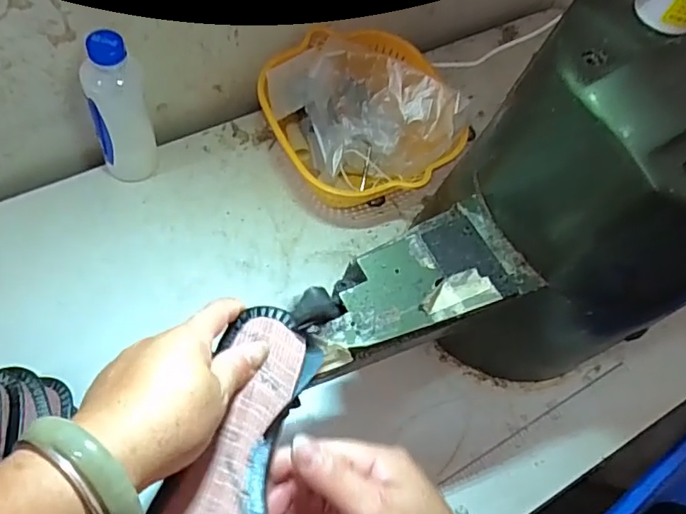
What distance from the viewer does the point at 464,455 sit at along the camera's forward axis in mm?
540

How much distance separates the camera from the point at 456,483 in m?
0.536

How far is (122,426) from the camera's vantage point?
251 millimetres

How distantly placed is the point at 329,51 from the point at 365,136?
0.324 feet

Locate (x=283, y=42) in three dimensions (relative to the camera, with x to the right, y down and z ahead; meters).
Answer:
(-0.066, -0.240, 0.628)

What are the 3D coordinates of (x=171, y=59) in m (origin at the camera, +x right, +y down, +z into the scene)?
(-0.177, -0.204, 0.576)

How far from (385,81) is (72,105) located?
326 millimetres

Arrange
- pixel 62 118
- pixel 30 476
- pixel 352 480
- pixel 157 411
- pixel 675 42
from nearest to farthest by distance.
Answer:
pixel 30 476, pixel 157 411, pixel 352 480, pixel 675 42, pixel 62 118

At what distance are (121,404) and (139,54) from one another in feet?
1.268

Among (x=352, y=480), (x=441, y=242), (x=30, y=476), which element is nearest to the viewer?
(x=30, y=476)

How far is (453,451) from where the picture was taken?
0.542m

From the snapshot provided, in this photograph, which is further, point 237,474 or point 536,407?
point 536,407

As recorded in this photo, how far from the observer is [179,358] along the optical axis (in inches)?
11.55

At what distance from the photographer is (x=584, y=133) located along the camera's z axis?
1.327 ft

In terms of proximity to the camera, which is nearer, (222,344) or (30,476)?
(30,476)

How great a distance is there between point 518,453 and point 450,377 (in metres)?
0.094

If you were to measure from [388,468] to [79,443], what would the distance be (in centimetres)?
16.3

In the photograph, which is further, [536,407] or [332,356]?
[536,407]

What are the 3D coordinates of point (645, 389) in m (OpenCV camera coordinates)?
(0.309, 0.136, 0.597)

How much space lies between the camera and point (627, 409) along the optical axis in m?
0.582

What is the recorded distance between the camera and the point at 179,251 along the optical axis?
57.9 cm

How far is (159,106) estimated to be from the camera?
61.7cm

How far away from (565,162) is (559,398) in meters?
0.269
